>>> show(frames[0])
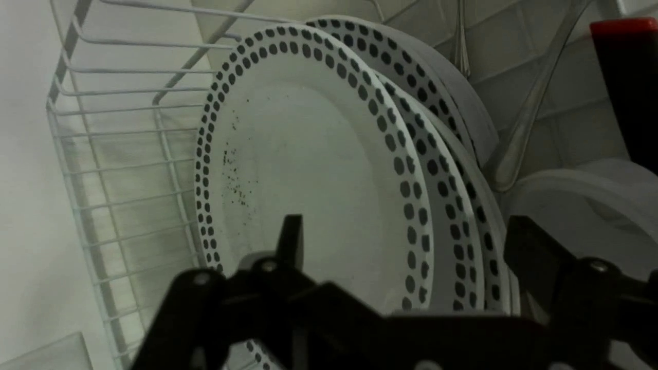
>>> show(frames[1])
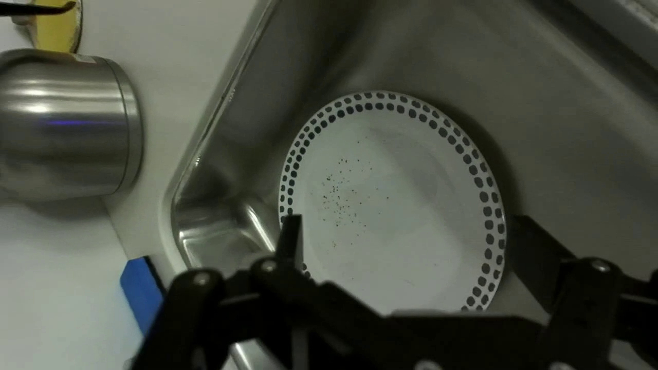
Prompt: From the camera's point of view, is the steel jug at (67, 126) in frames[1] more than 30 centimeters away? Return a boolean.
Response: True

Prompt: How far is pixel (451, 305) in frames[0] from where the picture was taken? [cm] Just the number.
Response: 19.9

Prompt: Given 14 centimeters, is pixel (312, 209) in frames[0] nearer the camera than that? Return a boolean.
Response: False

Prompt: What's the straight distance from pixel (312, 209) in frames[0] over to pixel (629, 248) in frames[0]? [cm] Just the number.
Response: 18.4

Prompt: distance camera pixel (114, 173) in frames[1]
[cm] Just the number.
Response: 43.1

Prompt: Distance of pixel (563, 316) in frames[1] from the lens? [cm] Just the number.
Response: 8.7

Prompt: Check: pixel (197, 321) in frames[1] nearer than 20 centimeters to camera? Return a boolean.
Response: True

